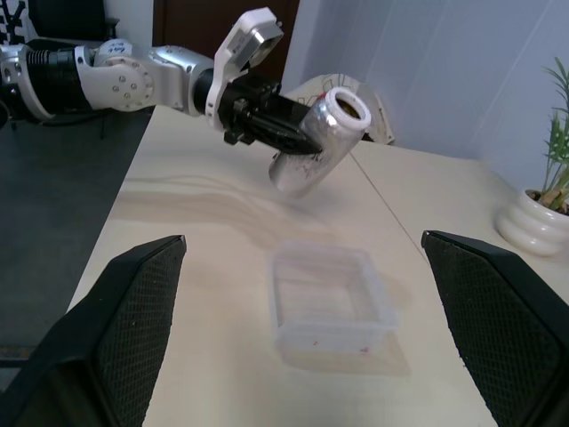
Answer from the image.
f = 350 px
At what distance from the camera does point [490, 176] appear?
approximately 82.5cm

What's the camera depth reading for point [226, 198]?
approximately 47.5cm

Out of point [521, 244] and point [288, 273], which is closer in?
point [288, 273]

